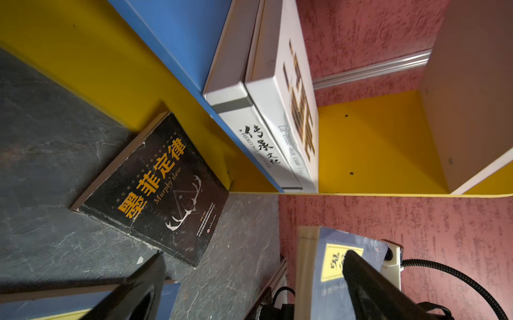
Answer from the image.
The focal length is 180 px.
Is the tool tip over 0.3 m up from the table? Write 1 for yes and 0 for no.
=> 0
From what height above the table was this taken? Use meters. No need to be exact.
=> roughly 0.25 m
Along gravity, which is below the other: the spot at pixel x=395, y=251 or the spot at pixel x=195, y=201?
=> the spot at pixel x=195, y=201
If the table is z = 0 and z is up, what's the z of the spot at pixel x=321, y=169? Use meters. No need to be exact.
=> roughly 0.22 m
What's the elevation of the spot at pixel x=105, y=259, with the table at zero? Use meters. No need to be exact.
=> roughly 0.00 m
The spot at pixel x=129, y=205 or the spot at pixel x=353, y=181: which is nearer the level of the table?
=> the spot at pixel x=129, y=205
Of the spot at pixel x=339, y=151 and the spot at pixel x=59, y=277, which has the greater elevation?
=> the spot at pixel x=339, y=151
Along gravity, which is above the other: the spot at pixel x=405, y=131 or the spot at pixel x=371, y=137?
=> the spot at pixel x=405, y=131
